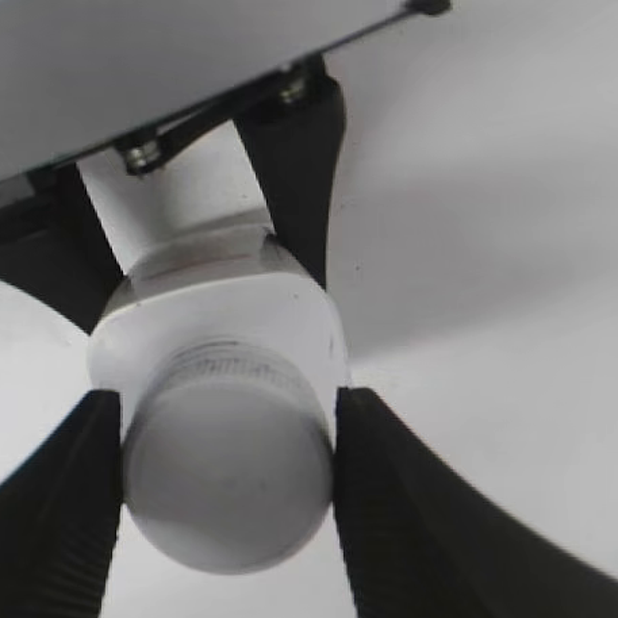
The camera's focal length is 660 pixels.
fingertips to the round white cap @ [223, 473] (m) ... 0.008
